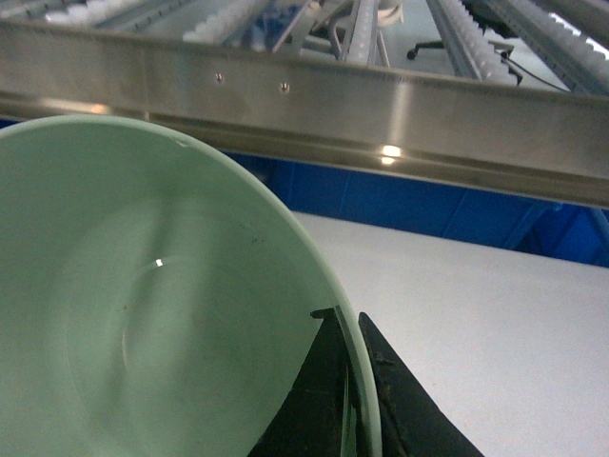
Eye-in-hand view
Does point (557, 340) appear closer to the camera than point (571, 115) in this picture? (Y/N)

N

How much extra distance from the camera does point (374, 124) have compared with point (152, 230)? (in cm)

22.1 cm

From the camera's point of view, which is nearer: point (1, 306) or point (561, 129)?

point (1, 306)

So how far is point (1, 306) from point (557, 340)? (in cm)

43.6 cm

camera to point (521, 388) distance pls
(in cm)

34.3 cm

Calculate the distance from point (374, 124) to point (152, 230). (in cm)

26.3 cm

